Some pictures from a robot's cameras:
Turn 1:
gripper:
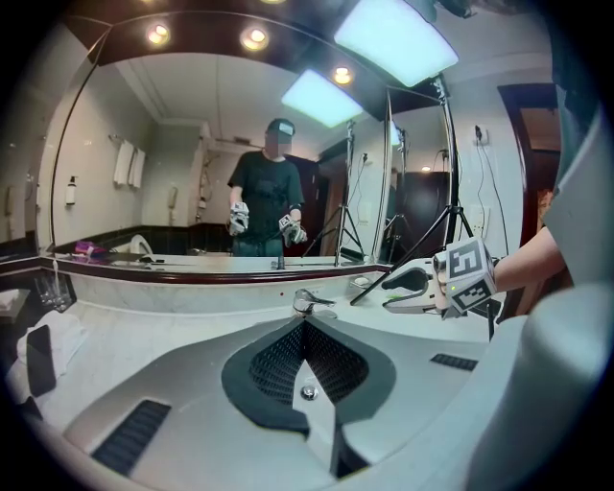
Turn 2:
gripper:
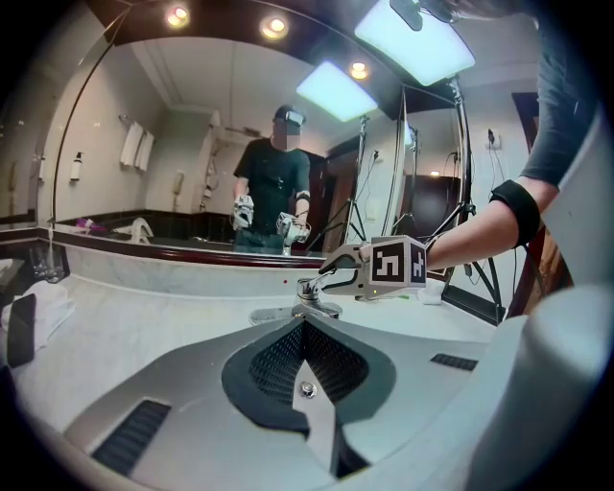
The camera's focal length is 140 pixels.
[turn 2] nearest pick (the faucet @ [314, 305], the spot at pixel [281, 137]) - the faucet @ [314, 305]
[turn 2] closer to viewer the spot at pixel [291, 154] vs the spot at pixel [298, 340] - the spot at pixel [298, 340]
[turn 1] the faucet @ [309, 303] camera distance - 35.3 centimeters
